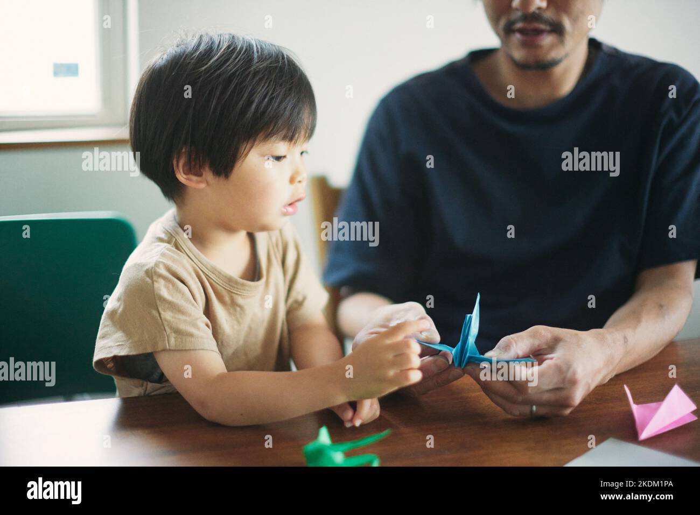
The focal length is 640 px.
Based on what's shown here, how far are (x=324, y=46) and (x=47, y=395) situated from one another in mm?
1150

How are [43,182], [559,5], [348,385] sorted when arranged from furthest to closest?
[43,182] → [559,5] → [348,385]

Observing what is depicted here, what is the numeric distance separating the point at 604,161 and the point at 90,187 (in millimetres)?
1297

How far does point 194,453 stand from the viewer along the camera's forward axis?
0.60m

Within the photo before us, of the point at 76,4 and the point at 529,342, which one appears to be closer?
the point at 529,342

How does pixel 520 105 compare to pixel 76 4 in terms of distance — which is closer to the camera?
pixel 520 105

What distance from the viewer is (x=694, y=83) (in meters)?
1.10

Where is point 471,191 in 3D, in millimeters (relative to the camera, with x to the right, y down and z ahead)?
(218, -118, 1150)

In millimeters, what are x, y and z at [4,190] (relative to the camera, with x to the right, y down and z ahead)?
(-821, -158, 1525)

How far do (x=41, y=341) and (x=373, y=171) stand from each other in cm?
63

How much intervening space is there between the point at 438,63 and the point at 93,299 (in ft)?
3.87

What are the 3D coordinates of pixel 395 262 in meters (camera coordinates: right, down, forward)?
(0.08, 0.01, 1.16)

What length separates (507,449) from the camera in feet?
2.00

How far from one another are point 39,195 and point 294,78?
105 cm

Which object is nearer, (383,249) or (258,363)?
(258,363)

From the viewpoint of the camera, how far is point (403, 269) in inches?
46.0

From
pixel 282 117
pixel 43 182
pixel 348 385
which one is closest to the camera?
pixel 348 385

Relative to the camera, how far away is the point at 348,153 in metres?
1.78

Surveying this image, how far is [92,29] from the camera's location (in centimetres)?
172

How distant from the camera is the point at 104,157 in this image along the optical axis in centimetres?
172

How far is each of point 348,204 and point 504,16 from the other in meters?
0.42

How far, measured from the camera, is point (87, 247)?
41.2 inches

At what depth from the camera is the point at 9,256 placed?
3.25 ft
